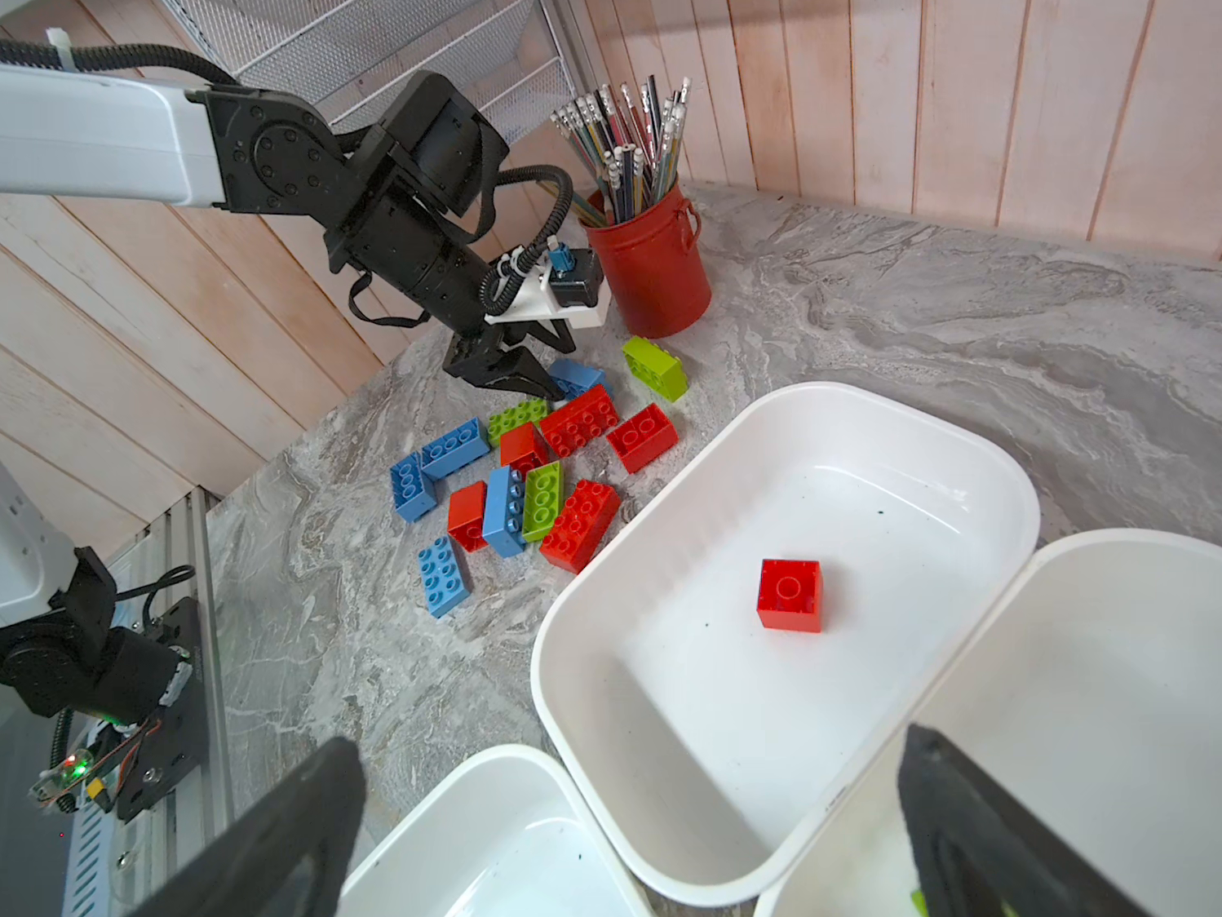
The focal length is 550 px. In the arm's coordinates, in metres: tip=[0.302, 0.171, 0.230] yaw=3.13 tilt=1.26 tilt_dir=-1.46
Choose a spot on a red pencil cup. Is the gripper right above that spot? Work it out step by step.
Red pencil cup: pixel (647, 250)
Going straight down, the gripper lands at: (771, 888)
Gap right in the picture ≈ -0.022 m
Gap up in the picture ≈ 0.416 m
Picture right, in the arm's axes = (cos(yaw), sin(yaw)) = (cos(3.13), sin(3.13)) = (-1.000, 0.012)
Picture up, in the arm's axes = (-sin(yaw), cos(yaw)) = (-0.012, -1.000)
Move = gap right × picture right + gap up × picture up = -0.022 × (-1.000, 0.012) + 0.416 × (-0.012, -1.000) = (0.017, -0.416) m
New position = tip + move = (0.302, 0.171) + (0.017, -0.416) = (0.319, -0.245) m
Length of the move = √(0.017² + (-0.416)²) = 0.416 m
Lined up (within 0.02 m)? 0.416 ≥ 0.02, so no
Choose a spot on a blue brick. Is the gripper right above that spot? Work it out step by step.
Blue brick: pixel (462, 447)
Going straight down, the gripper lands at: (771, 888)
Gap right in the picture ≈ -0.234 m
Gap up in the picture ≈ 0.330 m
Picture right, in the arm's axes = (cos(yaw), sin(yaw)) = (cos(3.13), sin(3.13)) = (-1.000, 0.012)
Picture up, in the arm's axes = (-sin(yaw), cos(yaw)) = (-0.012, -1.000)
Move = gap right × picture right + gap up × picture up = -0.234 × (-1.000, 0.012) + 0.330 × (-0.012, -1.000) = (0.230, -0.333) m
New position = tip + move = (0.302, 0.171) + (0.230, -0.333) = (0.532, -0.162) m
Length of the move = √(0.230² + (-0.333)²) = 0.405 m
Lined up (within 0.02 m)? 0.405 ≥ 0.02, so no
